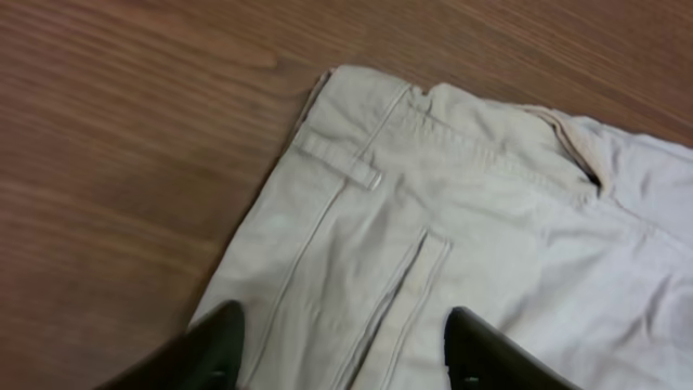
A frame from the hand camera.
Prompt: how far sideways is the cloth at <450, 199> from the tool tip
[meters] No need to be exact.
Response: right: 0.06 m

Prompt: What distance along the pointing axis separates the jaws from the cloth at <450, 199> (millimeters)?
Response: 124 mm

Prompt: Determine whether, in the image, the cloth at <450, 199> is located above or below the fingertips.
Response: above

